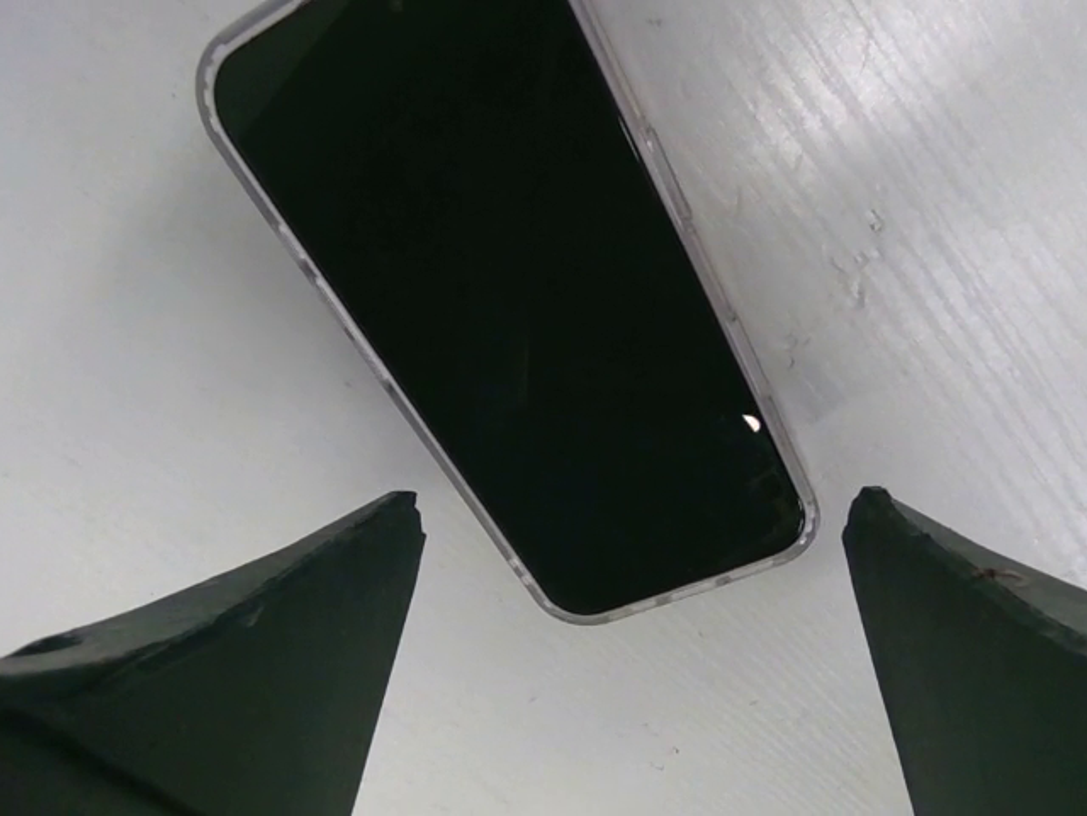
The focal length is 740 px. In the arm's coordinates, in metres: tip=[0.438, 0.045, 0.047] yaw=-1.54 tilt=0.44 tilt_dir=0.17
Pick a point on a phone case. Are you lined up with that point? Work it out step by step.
Phone case: pixel (666, 186)
Going straight down, the gripper lands at: (641, 443)
Offset right in the picture: about 0.005 m
Offset up in the picture: about 0.058 m
Picture right, in the arm's axes = (cos(yaw), sin(yaw)) = (cos(-1.54), sin(-1.54)) = (0.031, -1.000)
Picture up, in the arm's axes = (-sin(yaw), cos(yaw)) = (1.000, 0.031)
Move = offset right * picture right + offset up * picture up = 0.005 * (0.031, -1.000) + 0.058 * (1.000, 0.031) = (0.058, -0.003) m
Target = tip + move = (0.438, 0.045) + (0.058, -0.003) = (0.496, 0.042) m
Length of the move = sqrt(0.058^2 + (-0.003)^2) = 0.058 m
Lined up (within 0.02 m)? 0.058 >= 0.02, so no
